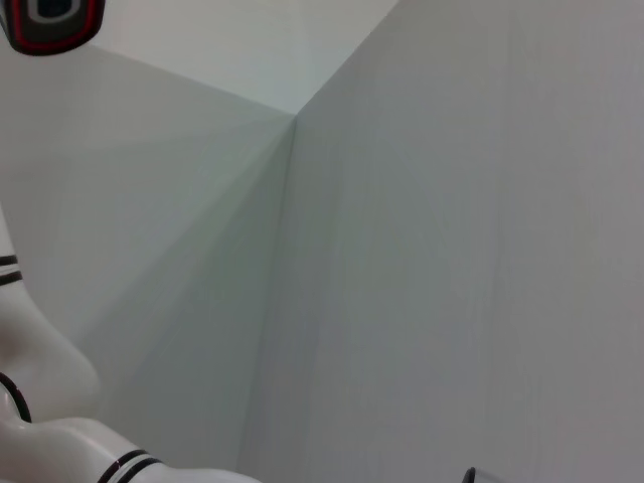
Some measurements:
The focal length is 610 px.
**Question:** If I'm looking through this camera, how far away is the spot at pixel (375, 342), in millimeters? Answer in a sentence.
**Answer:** The z-distance from the camera to the spot at pixel (375, 342) is 1203 mm.

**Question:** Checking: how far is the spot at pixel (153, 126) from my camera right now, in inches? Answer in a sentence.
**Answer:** The z-distance from the camera to the spot at pixel (153, 126) is 68.6 in.

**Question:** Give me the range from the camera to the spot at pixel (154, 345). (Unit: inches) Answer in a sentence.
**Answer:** The spot at pixel (154, 345) is at a depth of 66.3 in.

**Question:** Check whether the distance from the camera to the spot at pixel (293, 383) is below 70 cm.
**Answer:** No.

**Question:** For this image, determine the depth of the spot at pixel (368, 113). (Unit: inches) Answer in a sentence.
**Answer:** The estimated depth of the spot at pixel (368, 113) from the camera is 58.2 in.

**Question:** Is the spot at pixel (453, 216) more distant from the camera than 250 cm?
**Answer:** No.

